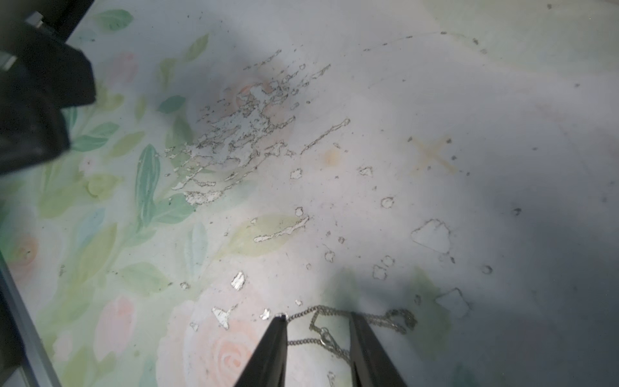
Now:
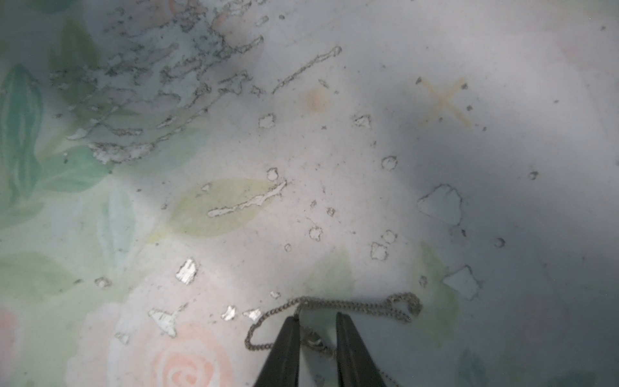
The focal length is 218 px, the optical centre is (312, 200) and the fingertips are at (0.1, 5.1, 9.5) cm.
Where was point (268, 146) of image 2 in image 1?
[297, 191]
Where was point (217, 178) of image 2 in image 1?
[261, 214]
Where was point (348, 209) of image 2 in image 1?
[354, 238]
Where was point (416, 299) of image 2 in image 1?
[411, 314]
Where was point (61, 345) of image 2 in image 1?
[157, 328]
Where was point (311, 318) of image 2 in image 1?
[325, 322]
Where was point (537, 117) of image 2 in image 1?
[516, 163]
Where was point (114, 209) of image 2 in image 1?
[195, 235]
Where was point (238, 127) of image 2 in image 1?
[276, 178]
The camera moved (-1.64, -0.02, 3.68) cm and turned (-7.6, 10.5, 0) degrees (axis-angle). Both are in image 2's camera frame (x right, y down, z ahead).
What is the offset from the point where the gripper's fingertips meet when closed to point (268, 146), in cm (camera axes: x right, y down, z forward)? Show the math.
Match in image 1: (297, 191)
Lens distortion: small, but non-square pixels can throw off triangulation
Estimated depth ≈ 11.0 cm
Right of the camera ≈ -2.2 cm
Down from the camera ≈ -2.5 cm
From the fingertips = (right, down, depth) − fingertips = (-2.2, -2.5, 11.0) − (0.1, 5.1, 9.5) = (-2.3, -7.6, 1.5) cm
Between the fingers? no
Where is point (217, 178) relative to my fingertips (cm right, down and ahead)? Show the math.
Match in image 1: (261, 214)
Lens distortion: small
With the camera's turn undone = (261, 214) rotated by (7.6, -10.5, 0) degrees = (216, 185)
Disparity in y = 185 − 178 = 7 px, too small to triangulate
Estimated depth ≈ 10.9 cm
Right of the camera = (x − centre x) × depth ÷ focal length = (217 − 312) × 10.9 ÷ 218 = -4.8 cm
Down from the camera = (y − centre y) × depth ÷ focal length = (178 − 200) × 10.9 ÷ 218 = -1.1 cm
From the fingertips = (right, down, depth) − fingertips = (-4.8, -1.1, 10.9) − (0.1, 5.1, 9.5) = (-4.9, -6.2, 1.4) cm
Between the fingers? no
